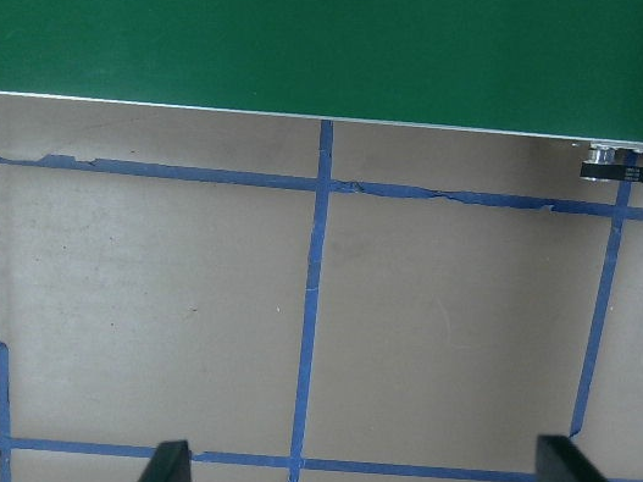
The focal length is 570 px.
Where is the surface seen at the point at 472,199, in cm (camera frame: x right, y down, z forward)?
(11.9, -3.3, 44.9)

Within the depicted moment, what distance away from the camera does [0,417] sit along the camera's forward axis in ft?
1.546

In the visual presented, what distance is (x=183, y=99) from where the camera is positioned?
0.355 meters

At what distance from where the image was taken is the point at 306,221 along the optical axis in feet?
1.471

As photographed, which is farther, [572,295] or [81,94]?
[572,295]

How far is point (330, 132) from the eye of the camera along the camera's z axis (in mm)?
435

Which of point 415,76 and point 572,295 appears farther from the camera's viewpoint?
point 572,295

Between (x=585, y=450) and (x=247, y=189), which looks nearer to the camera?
(x=247, y=189)

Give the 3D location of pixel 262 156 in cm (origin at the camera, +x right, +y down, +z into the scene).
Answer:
(-4.5, -6.5, 43.7)

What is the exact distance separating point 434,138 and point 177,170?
0.200 m

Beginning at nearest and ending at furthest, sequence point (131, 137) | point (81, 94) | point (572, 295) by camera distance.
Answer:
point (81, 94), point (131, 137), point (572, 295)

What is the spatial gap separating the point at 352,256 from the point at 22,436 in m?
0.317

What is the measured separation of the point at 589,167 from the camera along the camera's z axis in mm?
403

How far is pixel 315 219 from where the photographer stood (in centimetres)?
44.8

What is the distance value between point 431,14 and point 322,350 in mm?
268

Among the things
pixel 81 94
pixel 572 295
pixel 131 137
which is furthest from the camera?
pixel 572 295

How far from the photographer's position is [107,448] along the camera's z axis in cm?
48.0

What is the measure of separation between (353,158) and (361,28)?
0.359 feet

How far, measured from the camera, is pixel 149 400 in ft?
1.551

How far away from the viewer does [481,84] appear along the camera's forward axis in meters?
0.361

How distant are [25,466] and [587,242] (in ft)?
1.660

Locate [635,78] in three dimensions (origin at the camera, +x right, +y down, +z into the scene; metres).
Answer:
(0.201, -0.104, 0.365)
